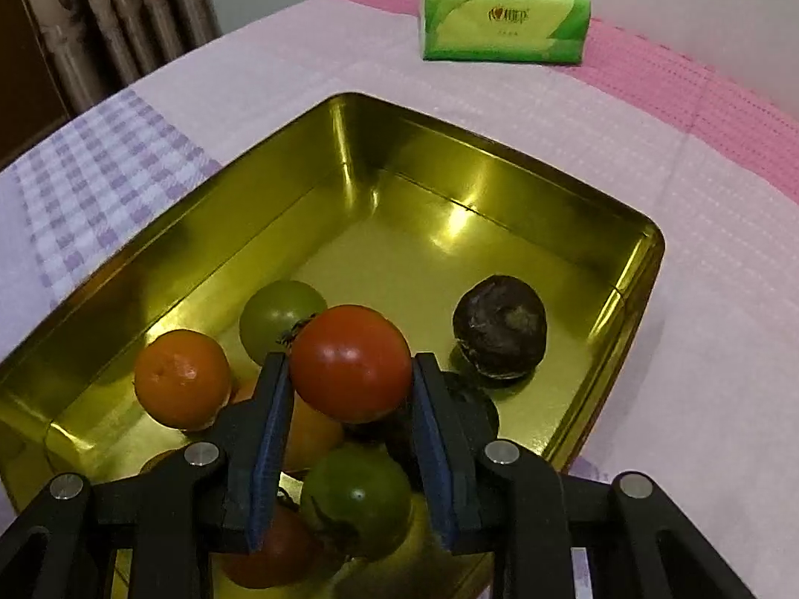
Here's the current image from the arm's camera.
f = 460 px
[request] Which piece, left or right, would the green tomato at 270,315 land in if the picture were sliced top to bottom at a point between the tissue pack and the green tomato at 270,315?
[reply] left
[request] With y pointing up, when moving the mouse from the red tomato at 349,359 to the tissue pack, is the vertical offset negative or positive?
[reply] positive
[request] First claim: the tissue pack is not nearer the camera than the orange at 180,372. Second claim: the orange at 180,372 is not nearer the camera than the tissue pack. Which is mistaken, the first claim or the second claim?
[reply] the second claim
[request] Does the tissue pack need a bigger clear spot on the shelf than the red tomato at 349,359 before the robot sets it down?
[reply] yes
[request] If you removed whichever of the tissue pack or the green tomato at 270,315 is further left in the image, which would remain?
[reply] the tissue pack
[request] Which should you avoid if you want the smaller object, the red tomato at 349,359 or the tissue pack?
[reply] the tissue pack
